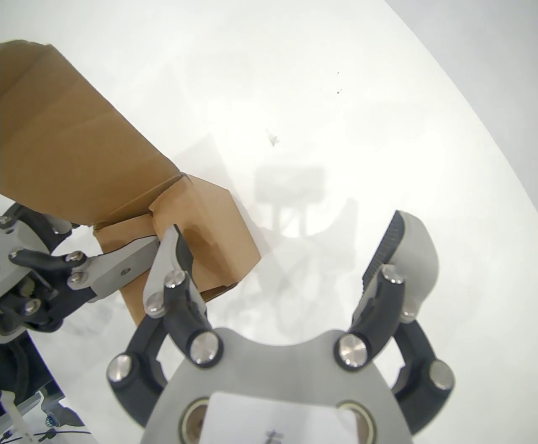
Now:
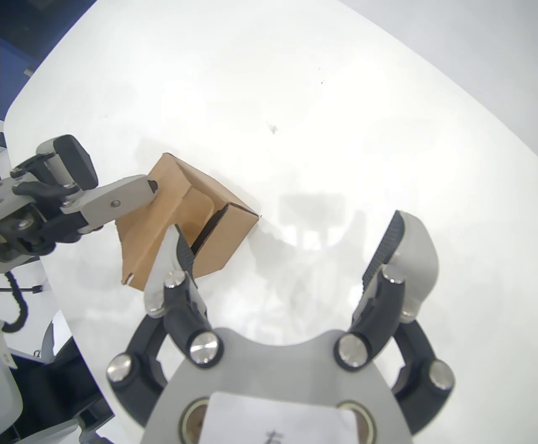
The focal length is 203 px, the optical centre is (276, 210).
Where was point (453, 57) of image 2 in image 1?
[490, 88]
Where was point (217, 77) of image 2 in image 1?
[211, 51]
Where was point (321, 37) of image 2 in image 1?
[348, 25]
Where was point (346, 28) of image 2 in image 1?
[379, 21]
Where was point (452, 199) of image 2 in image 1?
[454, 251]
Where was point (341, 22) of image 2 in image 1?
[374, 11]
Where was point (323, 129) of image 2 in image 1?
[333, 148]
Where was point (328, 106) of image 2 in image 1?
[342, 120]
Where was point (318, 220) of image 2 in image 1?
[311, 254]
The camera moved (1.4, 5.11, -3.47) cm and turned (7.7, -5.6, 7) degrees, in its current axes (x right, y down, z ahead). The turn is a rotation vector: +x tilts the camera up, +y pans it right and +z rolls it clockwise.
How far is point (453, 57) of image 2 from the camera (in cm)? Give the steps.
In image 1: (490, 88)
Lens distortion: too large to triangulate
Depth ≈ 21.3 cm
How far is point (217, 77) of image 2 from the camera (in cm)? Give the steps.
In image 1: (211, 51)
Lens distortion: too large to triangulate
Depth ≈ 26.7 cm
